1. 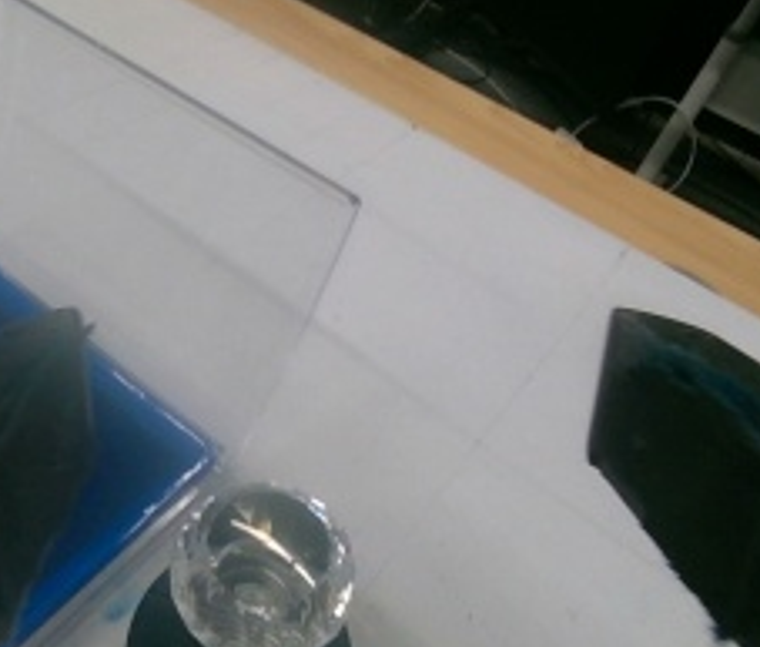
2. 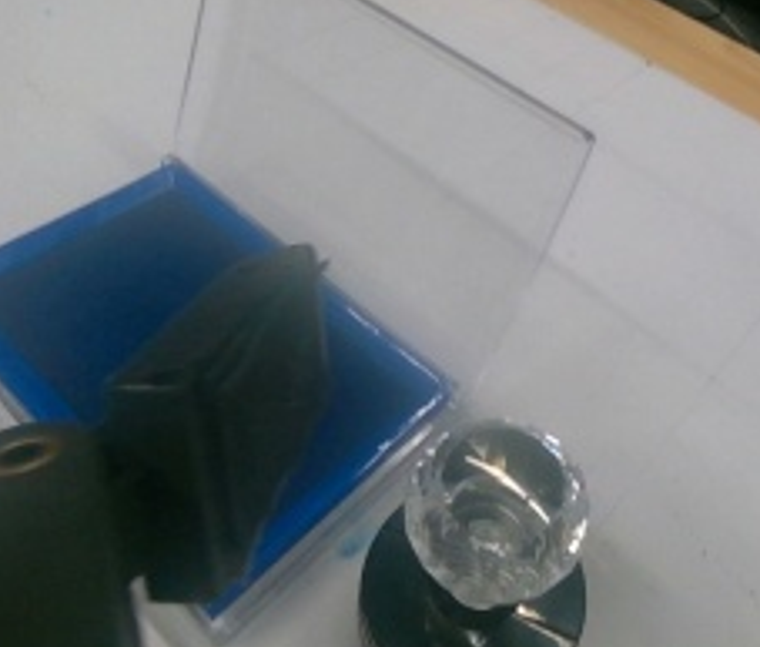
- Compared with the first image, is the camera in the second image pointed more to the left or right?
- Left.
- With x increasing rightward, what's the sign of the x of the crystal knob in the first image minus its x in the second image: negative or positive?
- Negative.
